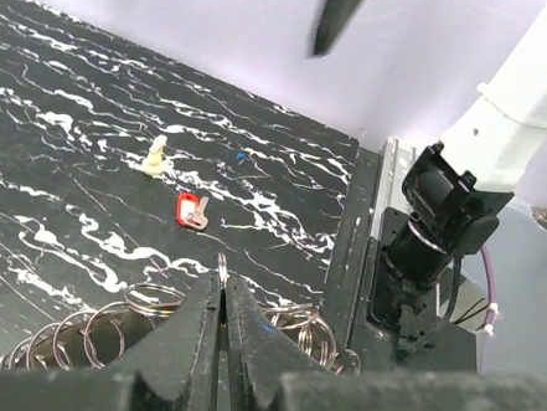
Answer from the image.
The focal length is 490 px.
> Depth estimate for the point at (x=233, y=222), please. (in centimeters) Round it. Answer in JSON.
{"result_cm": 52}
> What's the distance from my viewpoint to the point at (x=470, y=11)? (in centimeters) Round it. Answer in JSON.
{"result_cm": 66}
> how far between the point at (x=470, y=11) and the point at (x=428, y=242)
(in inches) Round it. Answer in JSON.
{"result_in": 14}
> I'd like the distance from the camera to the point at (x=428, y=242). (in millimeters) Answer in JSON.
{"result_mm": 501}
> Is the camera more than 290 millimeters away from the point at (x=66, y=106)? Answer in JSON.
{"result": true}
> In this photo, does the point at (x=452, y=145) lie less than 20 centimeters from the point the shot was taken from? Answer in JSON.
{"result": false}
